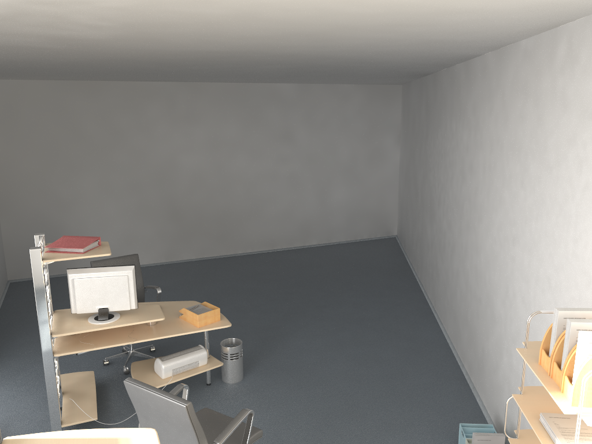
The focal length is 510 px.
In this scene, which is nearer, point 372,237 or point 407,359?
point 407,359

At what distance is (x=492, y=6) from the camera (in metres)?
2.39

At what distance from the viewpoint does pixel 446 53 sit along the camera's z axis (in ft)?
14.4

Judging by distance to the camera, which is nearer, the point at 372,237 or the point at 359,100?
the point at 359,100

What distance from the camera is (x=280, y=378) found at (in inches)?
195

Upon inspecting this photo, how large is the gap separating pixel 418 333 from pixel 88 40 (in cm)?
450

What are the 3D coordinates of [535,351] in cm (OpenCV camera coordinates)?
(115, 62, 247)

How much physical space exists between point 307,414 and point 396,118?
22.7ft

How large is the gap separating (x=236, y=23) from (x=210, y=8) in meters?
0.43

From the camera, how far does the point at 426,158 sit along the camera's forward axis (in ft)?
23.7

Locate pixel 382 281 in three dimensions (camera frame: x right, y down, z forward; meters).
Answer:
(1.30, 0.89, 7.73)

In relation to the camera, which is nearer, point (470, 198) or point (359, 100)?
point (470, 198)

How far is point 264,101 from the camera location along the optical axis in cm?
884

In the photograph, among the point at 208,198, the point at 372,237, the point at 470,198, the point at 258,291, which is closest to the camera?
the point at 470,198

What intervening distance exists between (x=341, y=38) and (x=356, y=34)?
17 centimetres

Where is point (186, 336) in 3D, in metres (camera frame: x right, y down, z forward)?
(-1.26, 1.31, 5.89)

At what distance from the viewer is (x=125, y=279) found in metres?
4.12

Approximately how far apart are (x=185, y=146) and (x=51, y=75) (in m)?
2.39

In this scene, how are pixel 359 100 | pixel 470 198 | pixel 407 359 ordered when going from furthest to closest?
pixel 359 100 → pixel 407 359 → pixel 470 198

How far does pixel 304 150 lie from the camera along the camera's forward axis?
9.31 metres

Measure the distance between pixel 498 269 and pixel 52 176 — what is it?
21.5 feet

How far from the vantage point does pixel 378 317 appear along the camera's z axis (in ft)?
21.0

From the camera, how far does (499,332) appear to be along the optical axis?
4041mm
